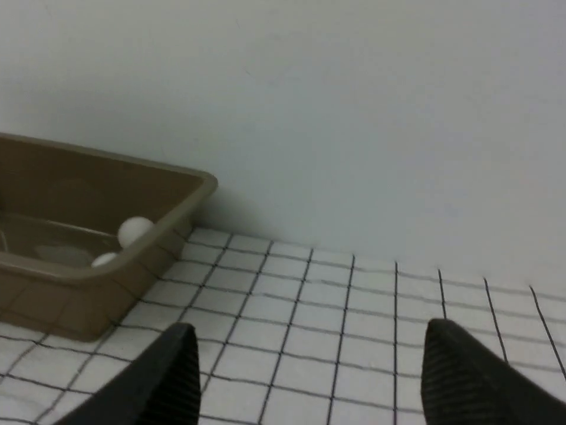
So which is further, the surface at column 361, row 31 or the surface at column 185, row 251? surface at column 185, row 251
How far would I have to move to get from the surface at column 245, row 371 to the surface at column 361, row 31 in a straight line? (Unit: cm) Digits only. 32.8
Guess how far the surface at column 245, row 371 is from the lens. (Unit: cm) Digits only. 42.7
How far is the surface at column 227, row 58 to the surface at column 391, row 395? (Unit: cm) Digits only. 36.0
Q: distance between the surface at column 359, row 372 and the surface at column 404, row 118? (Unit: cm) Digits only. 25.4
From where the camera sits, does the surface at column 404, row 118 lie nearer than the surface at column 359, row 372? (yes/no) no
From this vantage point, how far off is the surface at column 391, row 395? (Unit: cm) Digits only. 41.4
